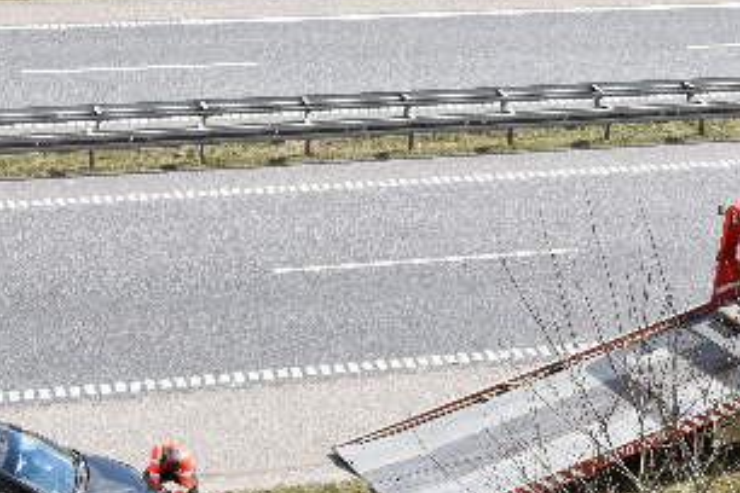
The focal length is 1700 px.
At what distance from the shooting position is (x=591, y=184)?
2577 centimetres

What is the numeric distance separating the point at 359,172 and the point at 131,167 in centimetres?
344

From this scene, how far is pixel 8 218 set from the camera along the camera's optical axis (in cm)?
2387

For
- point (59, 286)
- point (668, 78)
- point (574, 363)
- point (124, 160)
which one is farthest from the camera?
point (668, 78)

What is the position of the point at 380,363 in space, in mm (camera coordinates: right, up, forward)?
(131, -1398, 20164)

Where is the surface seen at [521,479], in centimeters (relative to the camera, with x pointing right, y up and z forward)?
(153, -237, 1707)

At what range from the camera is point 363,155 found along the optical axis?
2682 cm

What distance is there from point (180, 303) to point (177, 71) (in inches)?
409

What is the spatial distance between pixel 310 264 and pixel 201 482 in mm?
5414

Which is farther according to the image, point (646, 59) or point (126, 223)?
point (646, 59)

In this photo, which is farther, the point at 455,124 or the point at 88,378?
the point at 455,124

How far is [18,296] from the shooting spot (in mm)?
21516

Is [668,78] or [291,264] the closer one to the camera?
[291,264]

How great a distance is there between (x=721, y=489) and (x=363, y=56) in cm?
1592

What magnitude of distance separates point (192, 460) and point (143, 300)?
4248 mm

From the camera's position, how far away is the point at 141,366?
65.4ft

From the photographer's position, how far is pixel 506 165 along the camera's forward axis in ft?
87.3

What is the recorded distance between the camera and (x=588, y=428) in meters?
17.1

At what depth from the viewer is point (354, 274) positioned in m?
22.3

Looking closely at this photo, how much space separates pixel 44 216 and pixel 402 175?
550 centimetres

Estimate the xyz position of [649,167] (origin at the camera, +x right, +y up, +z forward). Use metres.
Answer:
(4.38, 1.23, 26.56)

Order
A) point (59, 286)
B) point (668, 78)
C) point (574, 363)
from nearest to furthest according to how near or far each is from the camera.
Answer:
point (574, 363), point (59, 286), point (668, 78)

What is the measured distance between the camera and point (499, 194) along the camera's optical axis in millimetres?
25303
